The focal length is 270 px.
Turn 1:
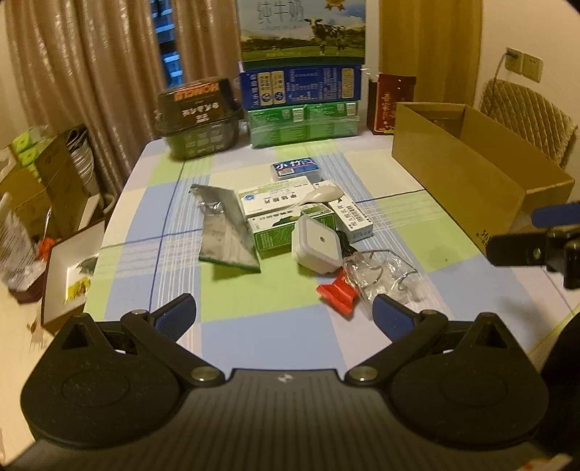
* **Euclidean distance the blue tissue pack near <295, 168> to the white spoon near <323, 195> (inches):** 4.0
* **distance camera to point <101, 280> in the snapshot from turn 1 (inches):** 13.5
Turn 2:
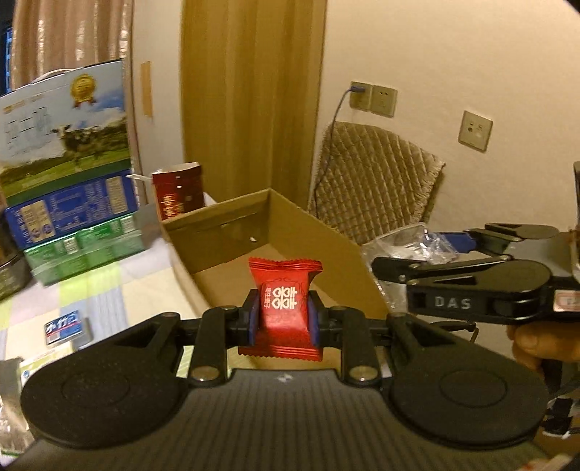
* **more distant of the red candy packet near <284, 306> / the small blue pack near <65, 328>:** small blue pack
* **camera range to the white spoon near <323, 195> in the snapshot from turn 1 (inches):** 15.7
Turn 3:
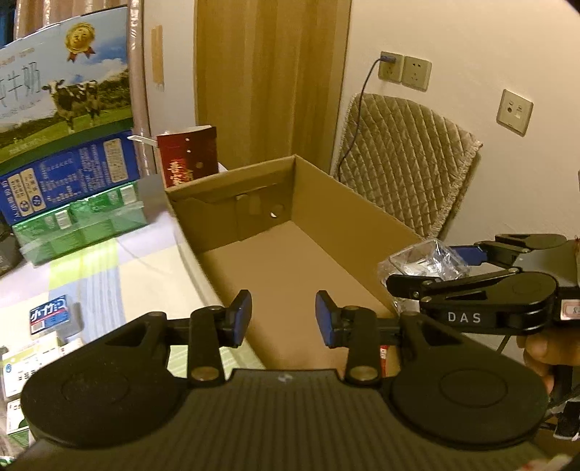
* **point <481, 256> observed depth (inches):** 7.4
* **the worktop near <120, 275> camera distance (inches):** 14.2
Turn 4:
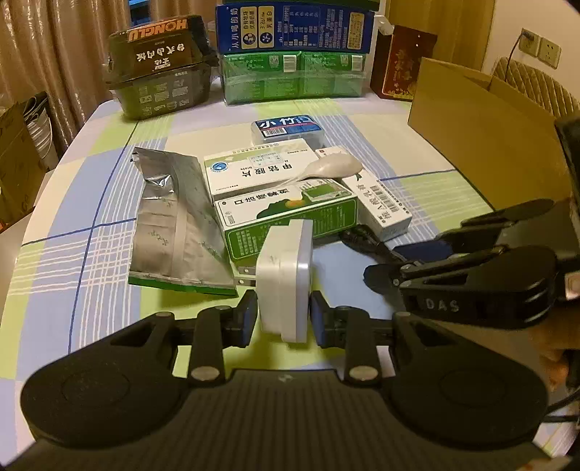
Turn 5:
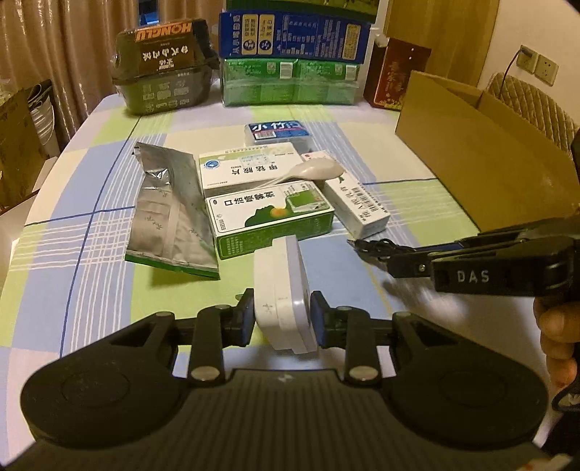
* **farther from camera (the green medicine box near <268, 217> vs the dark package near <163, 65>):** dark package
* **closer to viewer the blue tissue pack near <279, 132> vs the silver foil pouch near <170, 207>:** silver foil pouch
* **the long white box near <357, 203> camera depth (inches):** 10.5
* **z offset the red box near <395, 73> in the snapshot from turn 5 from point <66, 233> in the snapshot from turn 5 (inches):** 8.2
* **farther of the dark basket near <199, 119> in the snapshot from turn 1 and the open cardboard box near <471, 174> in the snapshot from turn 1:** dark basket
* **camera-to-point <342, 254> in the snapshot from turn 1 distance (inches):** 13.1
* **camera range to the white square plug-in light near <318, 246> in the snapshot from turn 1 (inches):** 12.4
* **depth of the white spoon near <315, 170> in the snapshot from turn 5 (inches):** 11.1
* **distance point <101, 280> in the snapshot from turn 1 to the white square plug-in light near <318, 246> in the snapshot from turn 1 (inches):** 12.9
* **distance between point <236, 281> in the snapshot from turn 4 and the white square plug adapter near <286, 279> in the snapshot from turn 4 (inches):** 3.3
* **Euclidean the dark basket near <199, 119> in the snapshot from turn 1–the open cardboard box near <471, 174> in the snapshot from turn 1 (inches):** 20.6
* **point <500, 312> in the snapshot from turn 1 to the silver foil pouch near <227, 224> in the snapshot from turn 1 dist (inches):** 15.1
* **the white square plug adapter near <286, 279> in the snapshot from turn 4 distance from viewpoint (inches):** 5.3
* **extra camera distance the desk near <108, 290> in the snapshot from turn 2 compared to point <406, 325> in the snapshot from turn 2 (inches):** 13.1
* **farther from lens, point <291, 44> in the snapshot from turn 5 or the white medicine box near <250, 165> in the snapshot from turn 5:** point <291, 44> in the snapshot from turn 5
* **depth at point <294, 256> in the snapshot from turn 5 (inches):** 5.8
